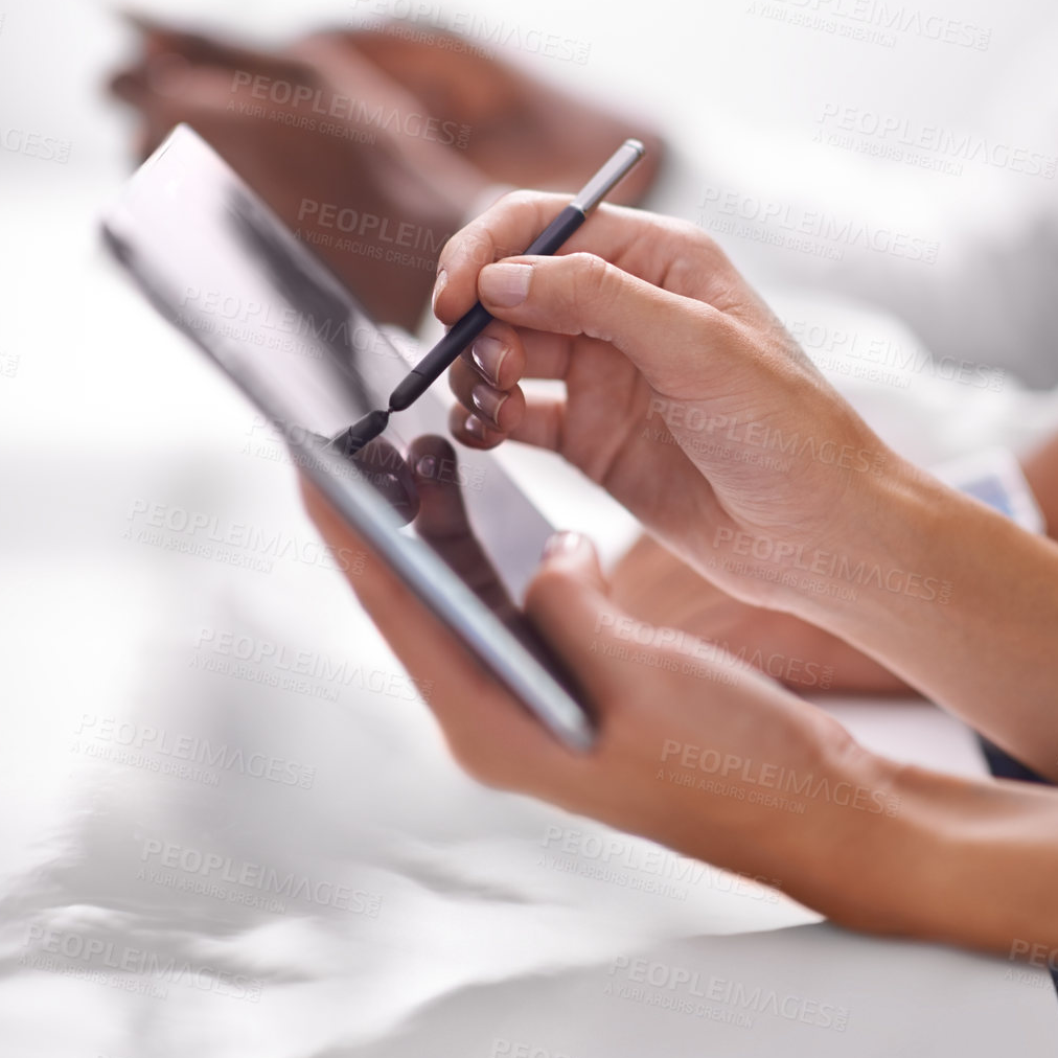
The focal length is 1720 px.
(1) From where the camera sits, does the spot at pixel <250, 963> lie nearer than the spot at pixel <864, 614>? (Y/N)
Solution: Y
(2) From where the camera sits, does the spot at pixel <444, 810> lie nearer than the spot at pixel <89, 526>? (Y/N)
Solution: Y
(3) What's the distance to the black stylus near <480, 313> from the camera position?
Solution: 47.3 cm
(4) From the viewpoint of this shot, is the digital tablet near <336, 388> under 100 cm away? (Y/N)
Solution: Y
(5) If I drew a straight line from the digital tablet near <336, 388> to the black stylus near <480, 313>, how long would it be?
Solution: 4.5 cm
